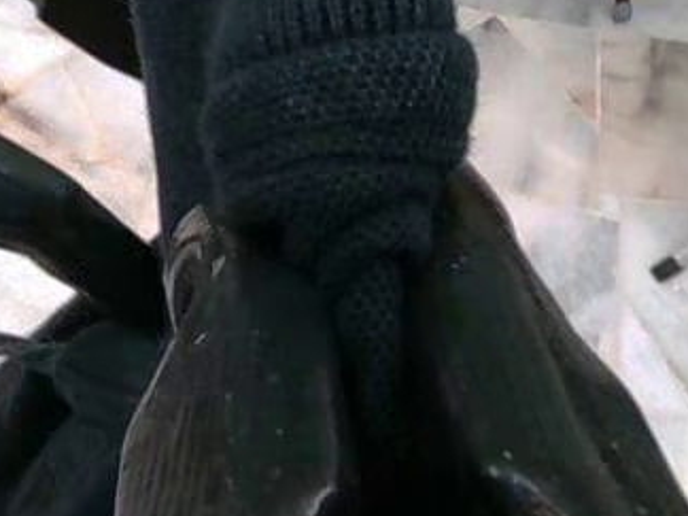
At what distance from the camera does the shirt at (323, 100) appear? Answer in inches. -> 2.6
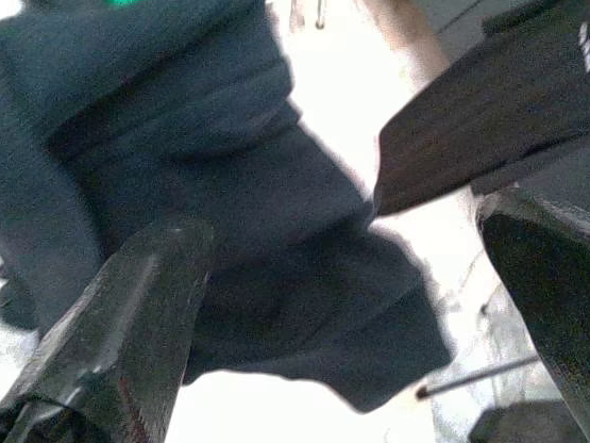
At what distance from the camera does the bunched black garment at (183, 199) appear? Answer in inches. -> 4.3
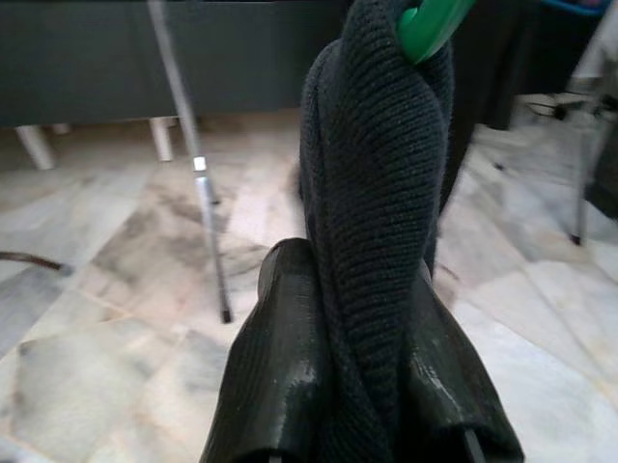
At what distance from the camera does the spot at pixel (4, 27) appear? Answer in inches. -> 35.4
